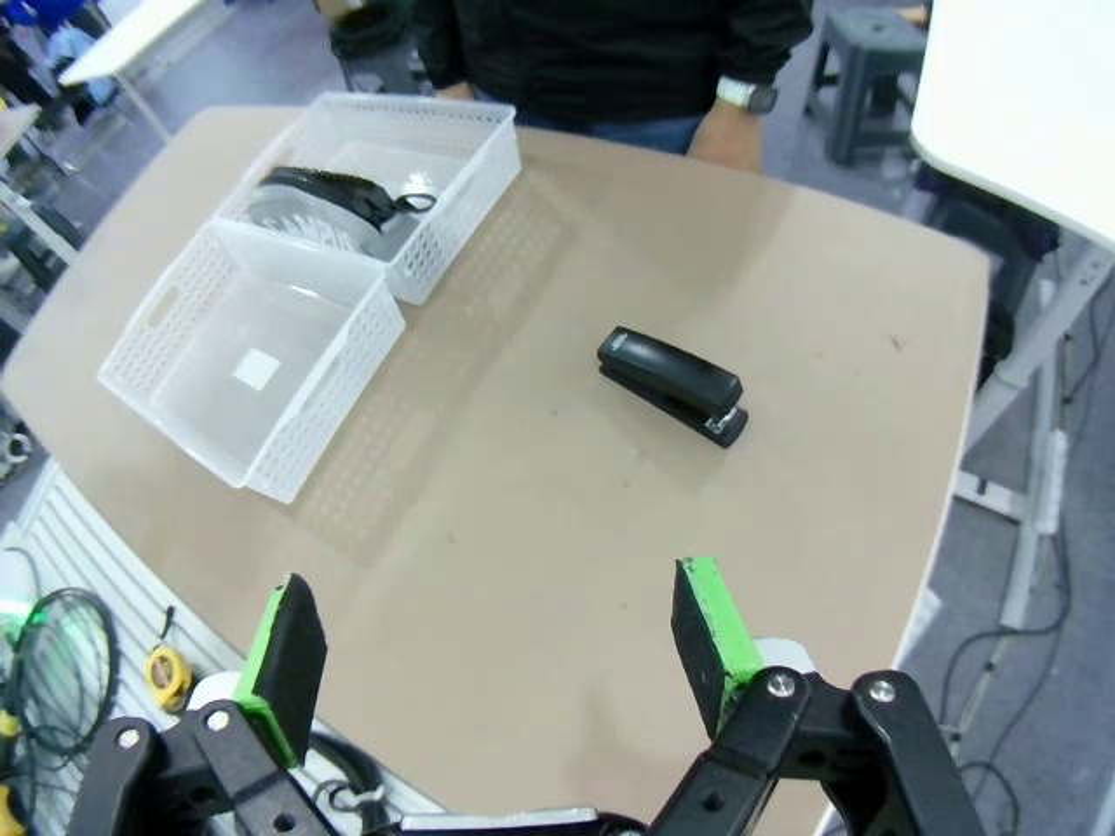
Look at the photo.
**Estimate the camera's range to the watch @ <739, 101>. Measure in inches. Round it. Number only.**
23

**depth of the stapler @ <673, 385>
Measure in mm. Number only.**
427

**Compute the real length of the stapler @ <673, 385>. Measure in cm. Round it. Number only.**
12

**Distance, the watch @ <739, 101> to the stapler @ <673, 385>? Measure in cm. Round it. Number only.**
36

